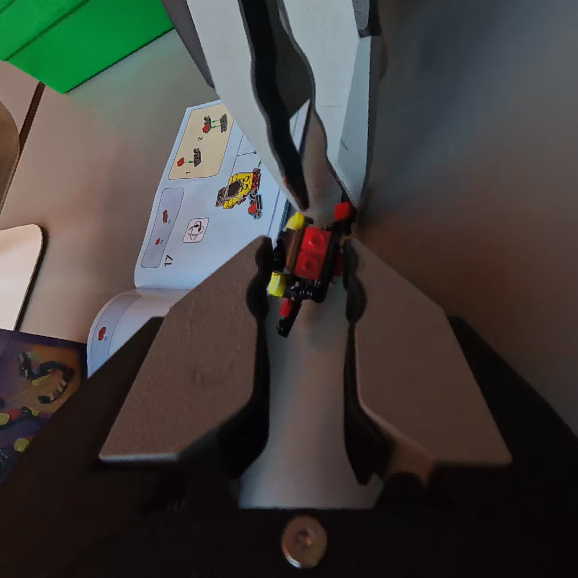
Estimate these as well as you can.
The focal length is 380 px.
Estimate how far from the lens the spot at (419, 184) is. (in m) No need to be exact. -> 0.16 metres.
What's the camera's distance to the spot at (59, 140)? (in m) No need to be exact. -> 0.37 metres.
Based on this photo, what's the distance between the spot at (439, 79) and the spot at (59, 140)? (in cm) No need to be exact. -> 35 centimetres.
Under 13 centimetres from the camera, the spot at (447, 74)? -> No.
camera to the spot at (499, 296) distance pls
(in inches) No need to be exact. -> 5 inches.
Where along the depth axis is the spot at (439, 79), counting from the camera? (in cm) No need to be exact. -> 17 centimetres.
